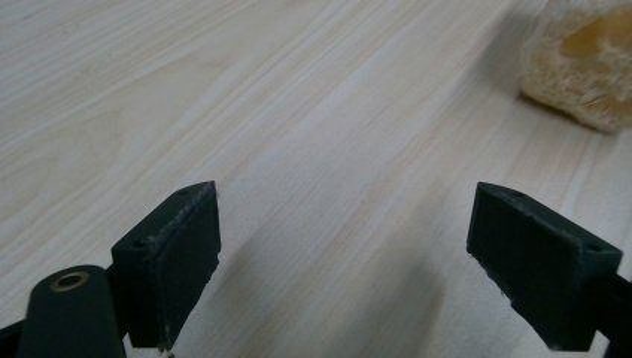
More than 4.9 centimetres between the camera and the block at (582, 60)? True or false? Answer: true
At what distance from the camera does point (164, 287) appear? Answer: 6.4 centimetres
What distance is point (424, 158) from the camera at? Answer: 13.6 centimetres
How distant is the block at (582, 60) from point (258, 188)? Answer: 13.3 centimetres
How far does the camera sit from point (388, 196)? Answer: 12.7 centimetres
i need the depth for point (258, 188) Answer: 12.7 centimetres
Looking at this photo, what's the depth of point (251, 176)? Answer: 13.0 centimetres
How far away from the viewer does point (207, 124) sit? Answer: 14.1 centimetres
